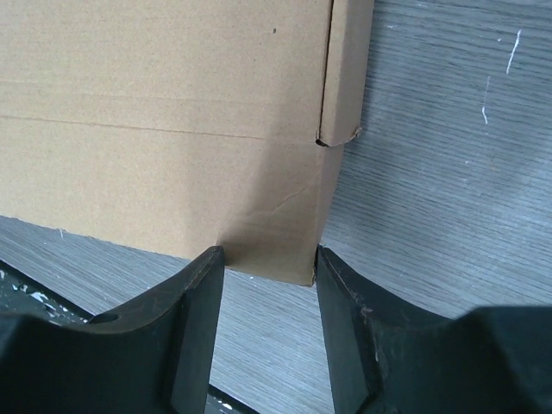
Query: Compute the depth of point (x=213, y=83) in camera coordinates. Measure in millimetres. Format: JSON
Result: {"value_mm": 130}
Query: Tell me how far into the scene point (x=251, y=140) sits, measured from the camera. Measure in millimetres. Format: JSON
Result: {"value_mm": 131}
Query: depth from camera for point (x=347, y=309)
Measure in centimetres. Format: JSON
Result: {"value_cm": 8.3}
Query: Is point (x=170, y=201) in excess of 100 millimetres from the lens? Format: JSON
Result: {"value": true}
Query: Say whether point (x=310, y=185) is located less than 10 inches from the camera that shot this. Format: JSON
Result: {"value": true}
